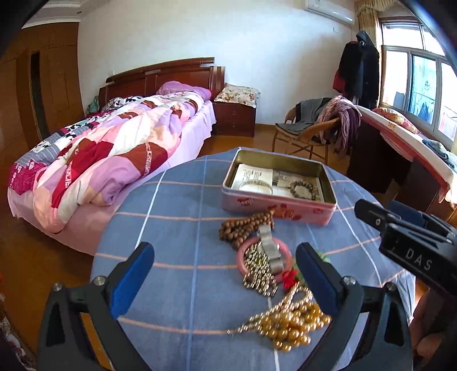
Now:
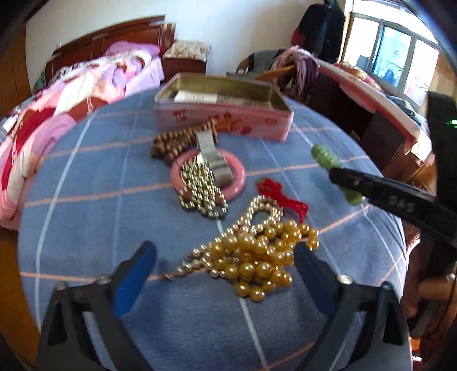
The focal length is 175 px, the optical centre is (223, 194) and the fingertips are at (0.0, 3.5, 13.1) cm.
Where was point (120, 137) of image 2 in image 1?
[190, 213]
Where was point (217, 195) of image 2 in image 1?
[271, 280]
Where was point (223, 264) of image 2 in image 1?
[268, 328]
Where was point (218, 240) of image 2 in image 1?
[268, 313]
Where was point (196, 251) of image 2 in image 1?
[251, 319]
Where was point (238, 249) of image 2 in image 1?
[280, 322]
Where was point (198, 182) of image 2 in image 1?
[258, 270]
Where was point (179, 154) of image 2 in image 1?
[244, 241]
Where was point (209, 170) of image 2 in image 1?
[266, 261]
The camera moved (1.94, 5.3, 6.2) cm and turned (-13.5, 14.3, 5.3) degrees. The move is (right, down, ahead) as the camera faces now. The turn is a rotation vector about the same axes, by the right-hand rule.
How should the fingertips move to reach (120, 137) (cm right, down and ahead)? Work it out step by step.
Match in image 1: (190, 213)
Lens distortion: too large to triangulate
Depth by eye ≈ 21.1 cm
Right of the camera ≈ -14.6 cm
Down from the camera ≈ -8.1 cm
Offset = (right, down, depth) - fingertips = (-14.6, -8.1, 21.1) - (0.0, 3.5, 13.1) = (-14.6, -11.6, 8.0) cm
Between the fingers? no
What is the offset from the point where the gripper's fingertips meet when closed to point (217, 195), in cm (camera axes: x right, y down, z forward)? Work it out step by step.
Match in image 1: (271, 280)
Lens distortion: too large to triangulate
Depth by eye ≈ 15.4 cm
Right of the camera = (x - centre x) · depth / focal length = (217 - 223) · 15.4 / 175 = -0.5 cm
Down from the camera = (y - centre y) · depth / focal length = (195 - 194) · 15.4 / 175 = 0.1 cm
Offset = (right, down, depth) - fingertips = (-0.5, 0.1, 15.4) - (0.0, 3.5, 13.1) = (-0.5, -3.4, 2.3) cm
Between the fingers? no
